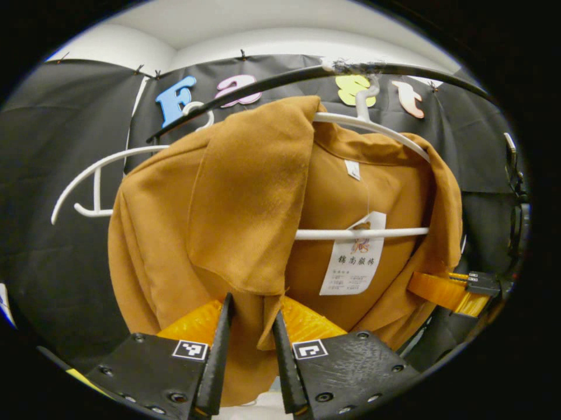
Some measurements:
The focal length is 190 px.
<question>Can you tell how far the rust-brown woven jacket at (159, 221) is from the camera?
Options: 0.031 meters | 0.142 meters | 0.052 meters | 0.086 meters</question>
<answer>0.086 meters</answer>
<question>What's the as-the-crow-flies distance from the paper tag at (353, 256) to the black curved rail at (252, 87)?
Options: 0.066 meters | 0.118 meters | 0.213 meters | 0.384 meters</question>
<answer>0.213 meters</answer>
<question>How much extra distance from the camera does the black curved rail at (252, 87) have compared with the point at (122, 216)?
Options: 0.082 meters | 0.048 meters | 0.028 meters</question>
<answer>0.082 meters</answer>
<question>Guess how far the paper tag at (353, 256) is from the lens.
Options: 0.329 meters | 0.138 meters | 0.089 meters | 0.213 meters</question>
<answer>0.138 meters</answer>
